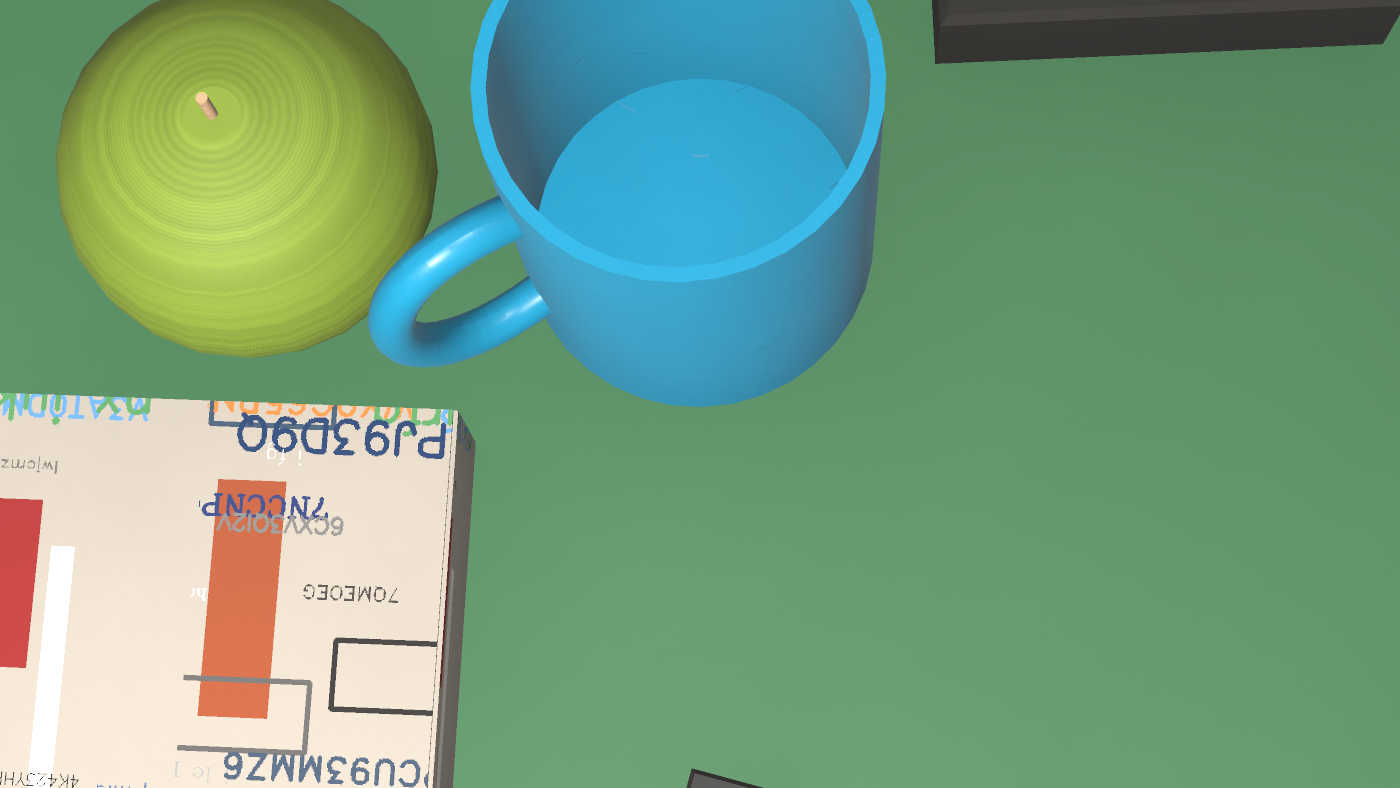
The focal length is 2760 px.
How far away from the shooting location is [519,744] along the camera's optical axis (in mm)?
622

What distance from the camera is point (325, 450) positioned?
60.4cm

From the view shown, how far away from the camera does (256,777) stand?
588 millimetres

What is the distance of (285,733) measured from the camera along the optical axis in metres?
0.590

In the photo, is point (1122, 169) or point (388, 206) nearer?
point (388, 206)

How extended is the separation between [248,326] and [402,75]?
0.065 meters

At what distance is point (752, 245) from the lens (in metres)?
0.642

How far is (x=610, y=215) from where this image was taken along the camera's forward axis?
0.645 meters

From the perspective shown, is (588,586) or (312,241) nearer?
(312,241)

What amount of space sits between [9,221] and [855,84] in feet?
0.693

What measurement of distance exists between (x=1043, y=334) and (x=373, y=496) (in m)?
0.159

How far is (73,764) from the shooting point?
0.591 meters

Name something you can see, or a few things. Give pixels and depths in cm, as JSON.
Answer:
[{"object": "mug", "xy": [663, 185], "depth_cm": 64.6}]

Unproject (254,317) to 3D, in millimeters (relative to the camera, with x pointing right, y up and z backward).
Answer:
(-95, 16, -590)

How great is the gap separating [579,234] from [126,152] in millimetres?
113

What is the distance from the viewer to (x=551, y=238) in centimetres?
53.6

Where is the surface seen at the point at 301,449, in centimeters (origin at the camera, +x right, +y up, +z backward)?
(-8.7, -1.2, -60.4)
